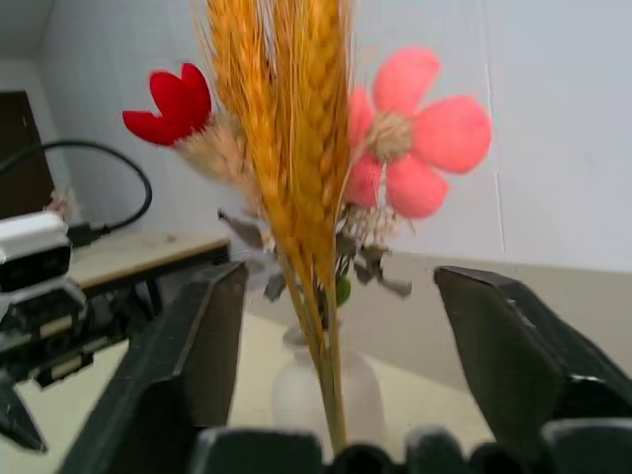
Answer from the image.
How far from the camera would you say point column 569, row 163 is? (in cm)

58.5

How far from the camera would you say point column 158, row 75 is? (in cm)

19.9

How far from the camera would you say point column 559, row 201 is? (in cm)

60.9

How far from the camera would you say point column 504, row 75 is? (in cm)

61.9

